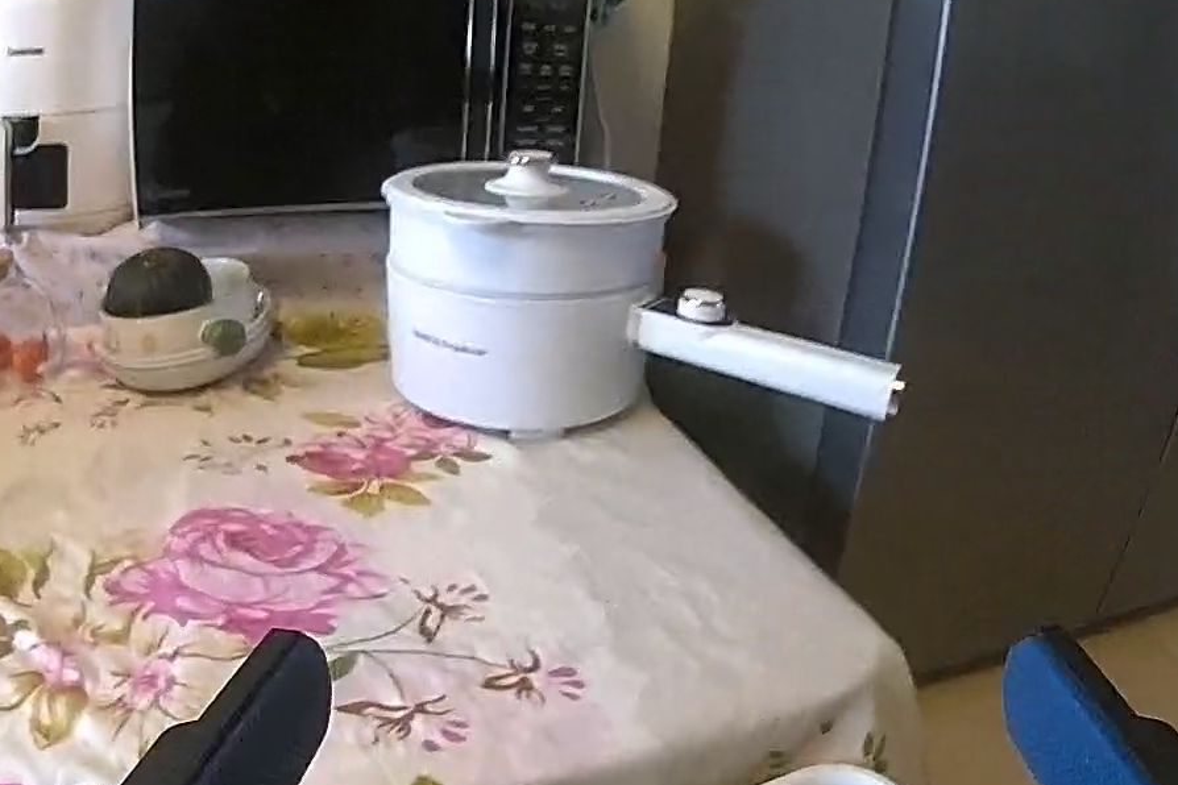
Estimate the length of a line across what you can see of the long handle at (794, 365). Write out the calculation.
Actual span ≈ 20.2 cm
Endpoints: (634, 317), (899, 397)
Span in pixels = √((899 - 634)² + (397 - 317)²) = 277 px
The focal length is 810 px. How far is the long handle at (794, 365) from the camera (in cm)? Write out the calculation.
Depth = focal length · actual span / span in pixels = 810 · 20.2 / 277 = 59.1 cm
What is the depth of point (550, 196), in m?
0.61
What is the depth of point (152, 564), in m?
0.41
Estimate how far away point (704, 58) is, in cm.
89.1
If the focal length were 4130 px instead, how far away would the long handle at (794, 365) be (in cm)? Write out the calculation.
Depth = focal length · actual span / span in pixels = 4130 · 20.2 / 277 = 301.2 cm
